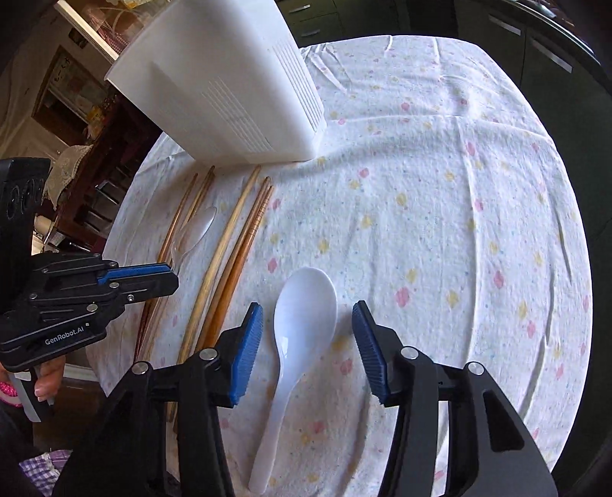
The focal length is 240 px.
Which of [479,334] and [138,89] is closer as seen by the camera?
[479,334]

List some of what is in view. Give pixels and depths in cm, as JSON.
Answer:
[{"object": "floral tablecloth", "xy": [440, 229], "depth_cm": 12.4}, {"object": "white soup spoon", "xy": [302, 329], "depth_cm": 12.9}, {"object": "holder", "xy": [230, 96], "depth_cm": 12.3}, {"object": "chopsticks", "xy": [240, 257], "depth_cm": 16.8}]

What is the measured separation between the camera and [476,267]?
0.355ft

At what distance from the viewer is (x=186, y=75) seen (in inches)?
4.15

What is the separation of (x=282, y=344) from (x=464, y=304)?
0.107 metres

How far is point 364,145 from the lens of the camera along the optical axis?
0.164m

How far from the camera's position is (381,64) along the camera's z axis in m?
0.207

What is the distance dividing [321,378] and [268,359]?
1.41 inches

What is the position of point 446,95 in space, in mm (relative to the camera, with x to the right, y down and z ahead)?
(137, -151, 157)

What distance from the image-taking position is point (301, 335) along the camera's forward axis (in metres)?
0.129

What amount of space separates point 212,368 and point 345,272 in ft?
0.301

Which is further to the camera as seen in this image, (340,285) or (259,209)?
(259,209)

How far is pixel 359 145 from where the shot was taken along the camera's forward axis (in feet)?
0.546

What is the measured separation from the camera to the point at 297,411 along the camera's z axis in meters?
0.116

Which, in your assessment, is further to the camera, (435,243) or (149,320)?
(149,320)

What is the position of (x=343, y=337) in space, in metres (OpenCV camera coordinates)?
(0.022, 0.047, 0.125)

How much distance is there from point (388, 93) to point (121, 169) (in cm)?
313.9

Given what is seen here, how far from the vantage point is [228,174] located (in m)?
0.211
